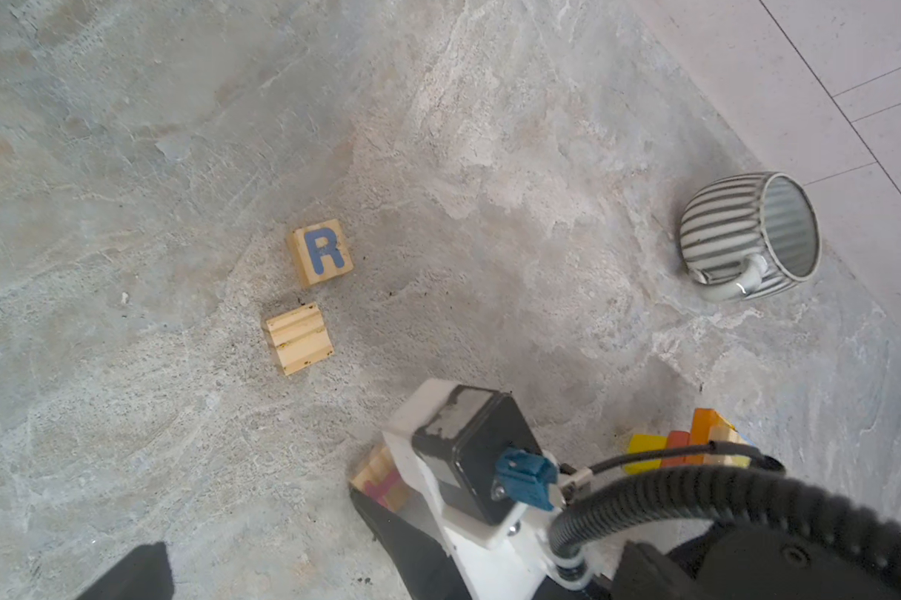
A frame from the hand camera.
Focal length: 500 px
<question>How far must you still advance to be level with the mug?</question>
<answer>0.300 m</answer>
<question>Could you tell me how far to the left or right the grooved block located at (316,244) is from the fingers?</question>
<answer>Left 0.041 m</answer>
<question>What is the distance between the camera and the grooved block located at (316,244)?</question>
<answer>0.282 m</answer>
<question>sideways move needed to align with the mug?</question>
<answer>Right 0.288 m</answer>
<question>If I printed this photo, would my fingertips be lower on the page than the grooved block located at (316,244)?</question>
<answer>Yes</answer>
